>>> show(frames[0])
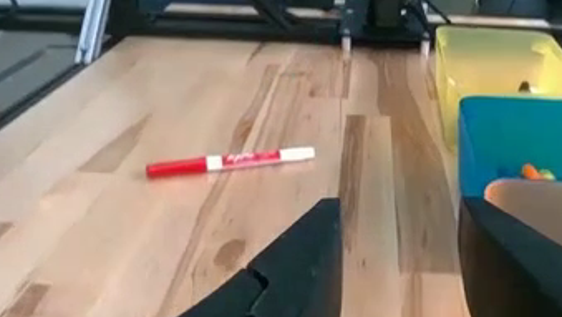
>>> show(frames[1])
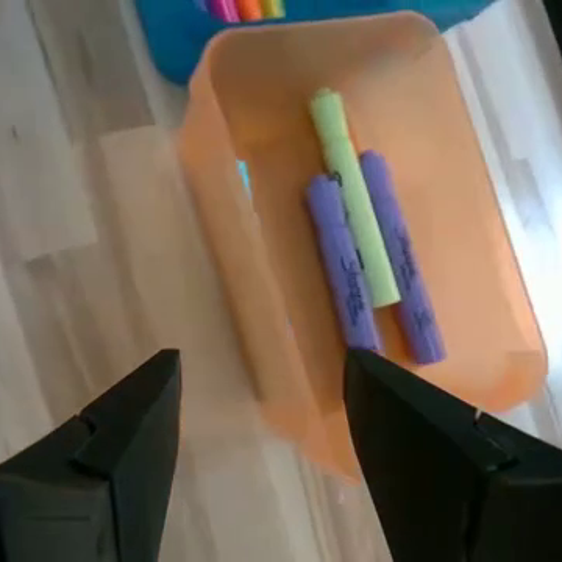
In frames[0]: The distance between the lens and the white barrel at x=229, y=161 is 444 millimeters.
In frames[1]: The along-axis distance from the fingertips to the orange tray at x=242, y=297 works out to 114 millimeters.
